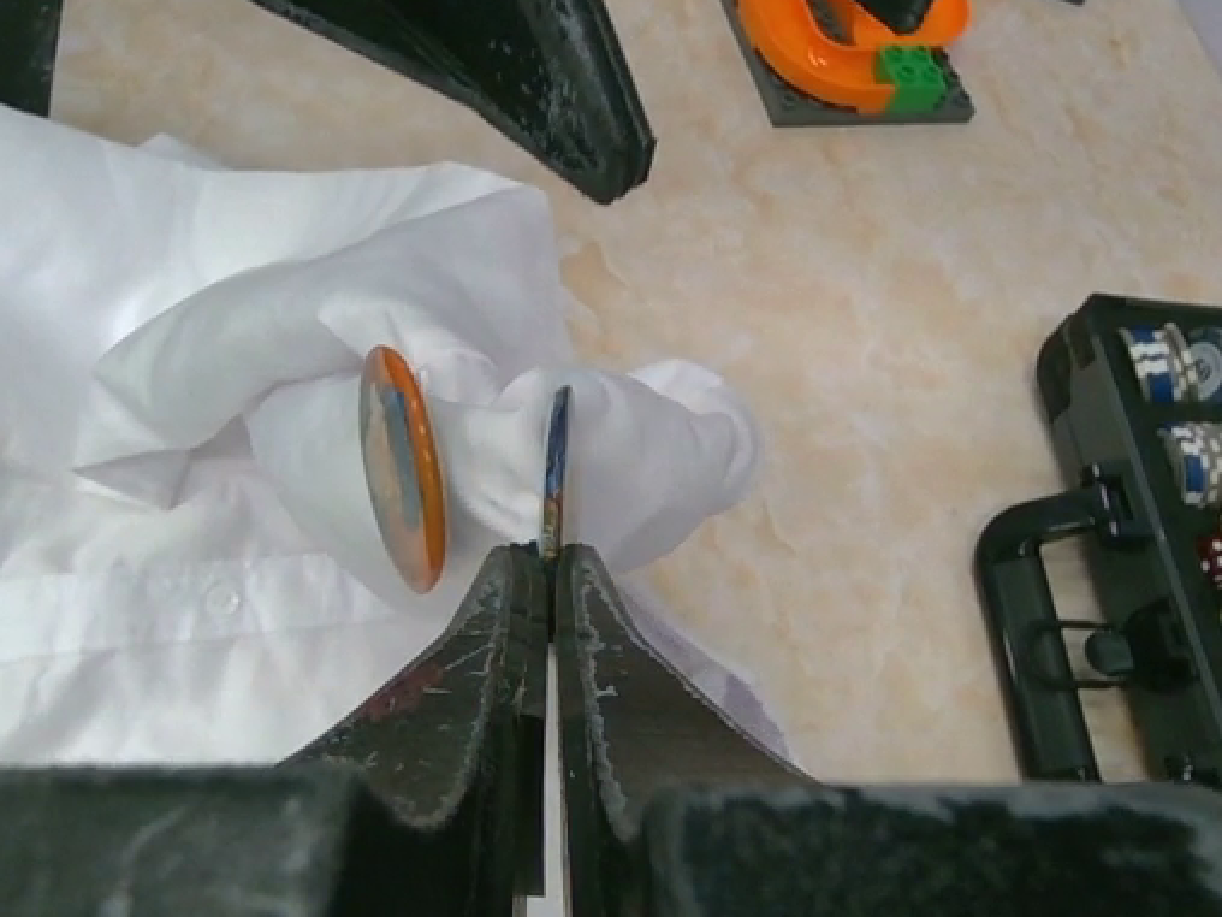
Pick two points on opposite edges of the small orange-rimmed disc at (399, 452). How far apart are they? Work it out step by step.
Actual size ≈ 4.3 cm
Edges: (380, 347), (424, 590)
Size in pixels = √((424 - 380)² + (590 - 347)²) = 247 px
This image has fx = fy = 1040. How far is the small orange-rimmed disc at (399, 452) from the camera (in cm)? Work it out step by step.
Depth = focal length × actual size / size in pixels = 1040 × 4.3 / 247 = 18.1 cm
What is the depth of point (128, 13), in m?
0.51
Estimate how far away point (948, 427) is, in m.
0.50
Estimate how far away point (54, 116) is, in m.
0.47
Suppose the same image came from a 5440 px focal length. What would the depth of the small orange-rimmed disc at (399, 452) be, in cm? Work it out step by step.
Depth = focal length × actual size / size in pixels = 5440 × 4.3 / 247 = 94.7 cm
